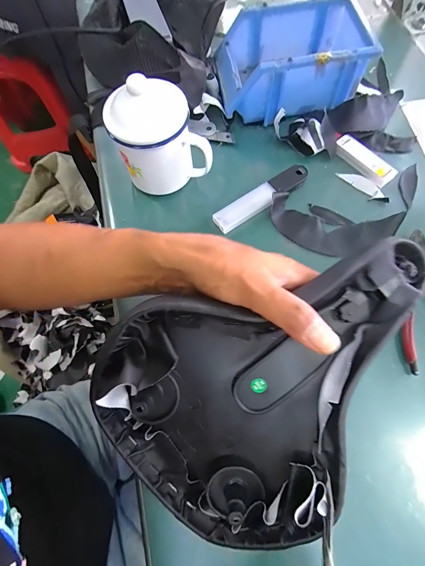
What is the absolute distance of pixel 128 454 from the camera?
8.27 inches

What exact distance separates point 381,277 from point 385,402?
5.98 inches

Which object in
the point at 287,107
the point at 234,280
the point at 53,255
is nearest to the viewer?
the point at 234,280

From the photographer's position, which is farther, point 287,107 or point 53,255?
point 287,107

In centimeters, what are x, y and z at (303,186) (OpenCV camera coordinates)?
(11.2, -11.8, 36.7)

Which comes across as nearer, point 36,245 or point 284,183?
point 36,245

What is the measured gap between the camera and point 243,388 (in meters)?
0.196

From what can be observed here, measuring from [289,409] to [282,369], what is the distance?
0.098 ft

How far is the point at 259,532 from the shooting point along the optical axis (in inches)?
7.53

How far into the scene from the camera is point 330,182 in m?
0.370

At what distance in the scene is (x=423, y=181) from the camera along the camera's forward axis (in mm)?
360

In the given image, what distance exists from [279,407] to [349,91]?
0.398 meters

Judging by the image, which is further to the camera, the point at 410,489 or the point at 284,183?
the point at 284,183

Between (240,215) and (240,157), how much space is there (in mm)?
98

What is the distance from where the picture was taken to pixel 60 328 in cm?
68.9

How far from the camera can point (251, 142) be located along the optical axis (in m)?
0.404

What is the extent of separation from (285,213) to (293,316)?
211mm

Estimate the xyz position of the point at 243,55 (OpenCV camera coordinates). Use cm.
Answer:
(4.4, -32.0, 43.0)

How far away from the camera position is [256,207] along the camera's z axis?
345 mm

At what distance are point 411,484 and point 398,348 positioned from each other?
116 millimetres

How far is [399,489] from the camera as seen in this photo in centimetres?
24.4

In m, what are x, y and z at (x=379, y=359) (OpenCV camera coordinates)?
(0.163, 0.076, 0.284)

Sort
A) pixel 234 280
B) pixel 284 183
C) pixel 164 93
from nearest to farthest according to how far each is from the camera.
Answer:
pixel 234 280
pixel 164 93
pixel 284 183
